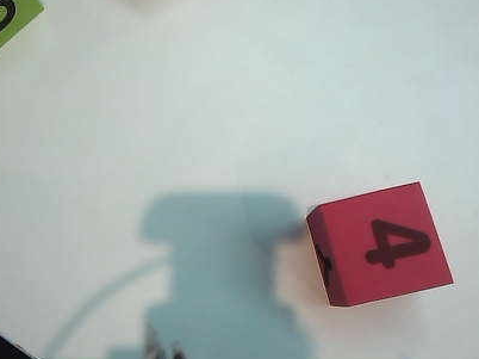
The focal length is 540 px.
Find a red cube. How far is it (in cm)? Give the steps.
Position in the image: (379, 251)
Endpoints: (366, 195), (390, 295)
Apparent size = √((390 − 366)² + (295 − 195)²) = 103 px
True size ≈ 4.8 cm
Depth = focal length × true size ÷ apparent size = 540 × 4.8 ÷ 103 = 25.2 cm
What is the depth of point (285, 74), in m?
0.335
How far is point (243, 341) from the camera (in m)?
0.296
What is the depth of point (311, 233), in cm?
30.8
